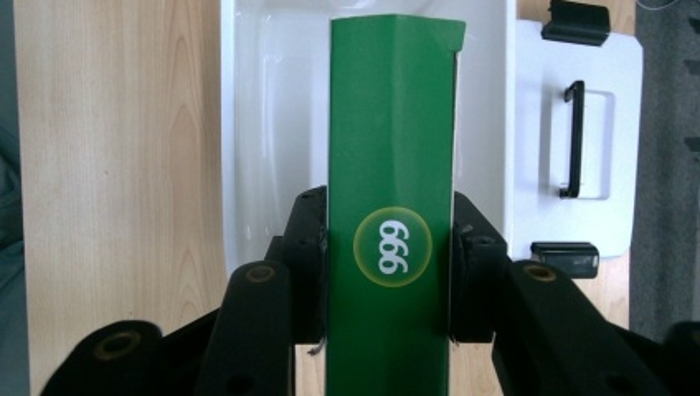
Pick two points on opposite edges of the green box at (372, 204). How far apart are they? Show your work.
Real span ≈ 2.8 cm
Endpoints: (328, 203), (451, 208)
Apparent span = √((451 − 328)² + (208 − 203)²) = 123 px
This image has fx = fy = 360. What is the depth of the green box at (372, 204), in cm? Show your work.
Distance = focal length × real span ÷ apparent span = 360 × 2.8 ÷ 123 = 8.2 cm
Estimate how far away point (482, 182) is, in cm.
25.0
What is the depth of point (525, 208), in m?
0.344
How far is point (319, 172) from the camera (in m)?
0.331
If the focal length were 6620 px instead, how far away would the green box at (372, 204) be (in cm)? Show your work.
Distance = focal length × real span ÷ apparent span = 6620 × 2.8 ÷ 123 = 150.7 cm
